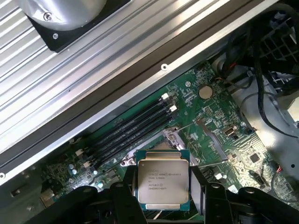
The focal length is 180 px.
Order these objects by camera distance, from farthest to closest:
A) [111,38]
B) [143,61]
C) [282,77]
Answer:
[111,38]
[282,77]
[143,61]

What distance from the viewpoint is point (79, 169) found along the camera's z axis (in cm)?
28.3

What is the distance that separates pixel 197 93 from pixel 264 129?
12.1 cm

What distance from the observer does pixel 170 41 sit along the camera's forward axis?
0.124 meters

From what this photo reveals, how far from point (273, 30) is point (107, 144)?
0.268 m

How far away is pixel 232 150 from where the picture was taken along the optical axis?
0.898 ft

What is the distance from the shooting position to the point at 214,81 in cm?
27.3

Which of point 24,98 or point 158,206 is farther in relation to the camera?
point 24,98

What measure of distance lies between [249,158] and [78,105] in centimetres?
25.8

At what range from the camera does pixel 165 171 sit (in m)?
0.135

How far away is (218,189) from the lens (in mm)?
98

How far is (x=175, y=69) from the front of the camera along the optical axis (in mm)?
129

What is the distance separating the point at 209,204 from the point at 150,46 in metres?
0.267

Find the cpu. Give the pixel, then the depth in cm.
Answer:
(162, 182), 13.4 cm

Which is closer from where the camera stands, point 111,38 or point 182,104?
point 182,104

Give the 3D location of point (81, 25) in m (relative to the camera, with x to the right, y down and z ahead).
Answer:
(-0.109, -0.143, 0.293)

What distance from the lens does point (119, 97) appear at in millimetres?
127

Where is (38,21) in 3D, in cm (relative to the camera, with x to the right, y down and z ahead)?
(-17.1, -14.3, 28.0)
